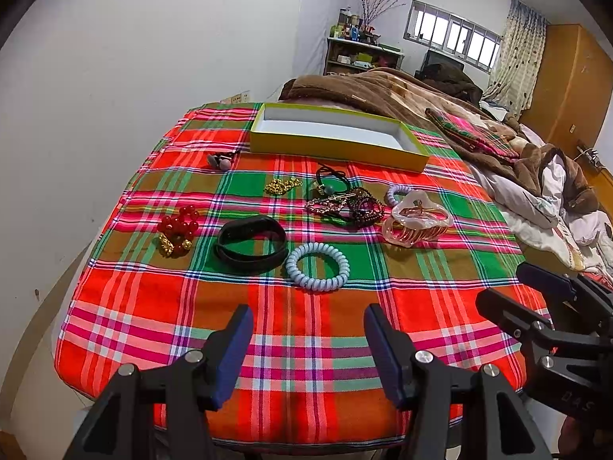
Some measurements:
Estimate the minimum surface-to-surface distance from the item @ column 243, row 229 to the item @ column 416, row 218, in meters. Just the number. 0.100
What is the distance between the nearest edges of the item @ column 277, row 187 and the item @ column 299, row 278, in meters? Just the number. 0.084
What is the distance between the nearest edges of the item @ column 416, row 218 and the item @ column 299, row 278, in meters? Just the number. 0.057
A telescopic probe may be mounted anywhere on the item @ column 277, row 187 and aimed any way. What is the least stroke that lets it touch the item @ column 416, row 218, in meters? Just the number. 0.112
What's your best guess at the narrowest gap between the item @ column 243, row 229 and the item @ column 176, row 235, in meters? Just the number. 0.024
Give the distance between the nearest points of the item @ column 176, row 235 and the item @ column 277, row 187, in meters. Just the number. 0.089
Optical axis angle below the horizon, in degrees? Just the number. 46
